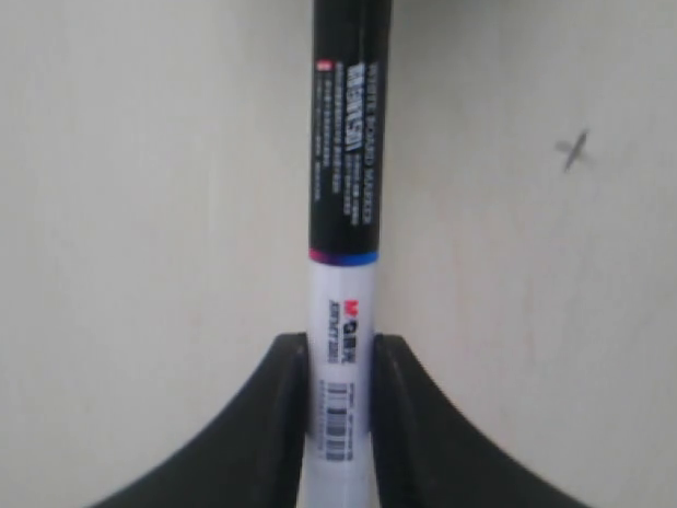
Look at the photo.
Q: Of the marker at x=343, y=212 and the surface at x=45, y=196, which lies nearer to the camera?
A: the marker at x=343, y=212
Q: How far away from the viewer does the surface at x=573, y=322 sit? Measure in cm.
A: 13.1cm
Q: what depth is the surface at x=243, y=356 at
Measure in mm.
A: 180mm
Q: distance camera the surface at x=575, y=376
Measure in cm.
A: 13.7cm
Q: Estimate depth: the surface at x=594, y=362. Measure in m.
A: 0.133m
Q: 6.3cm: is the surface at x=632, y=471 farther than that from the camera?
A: yes
